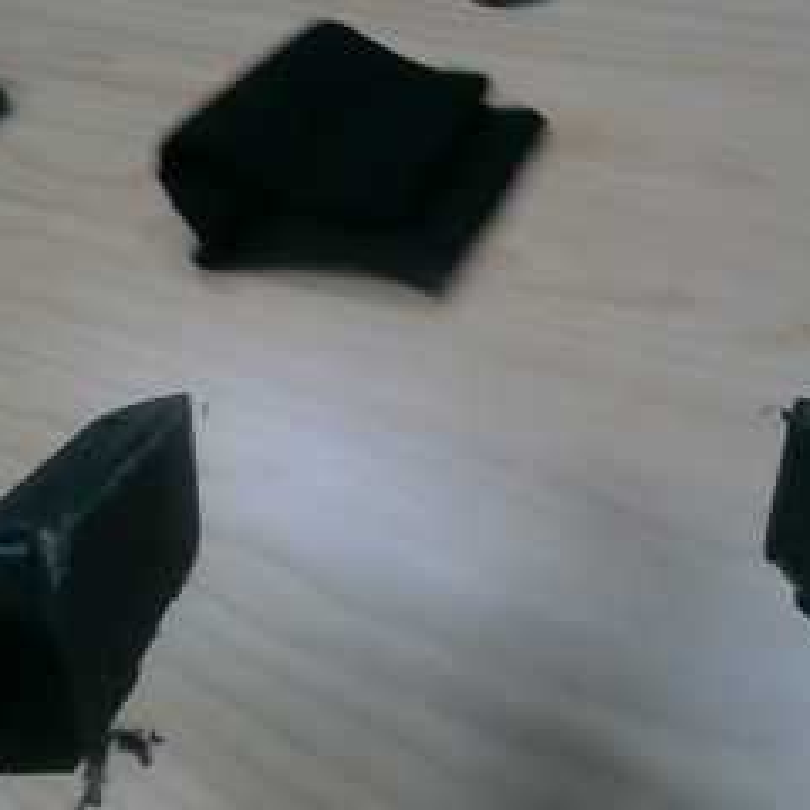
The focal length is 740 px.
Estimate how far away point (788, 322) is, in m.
0.195
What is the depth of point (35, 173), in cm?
26.7
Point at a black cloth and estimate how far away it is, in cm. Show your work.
Pixel: (345, 163)
Edge pixels: (192, 116), (484, 223)
Size in pixels = sqrt((484 - 192)^2 + (223 - 116)^2) = 311 px
Actual size ≈ 9.3 cm
Distance = focal length * actual size / size in pixels = 740 * 9.3 / 311 = 22.1 cm
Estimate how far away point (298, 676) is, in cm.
15.2
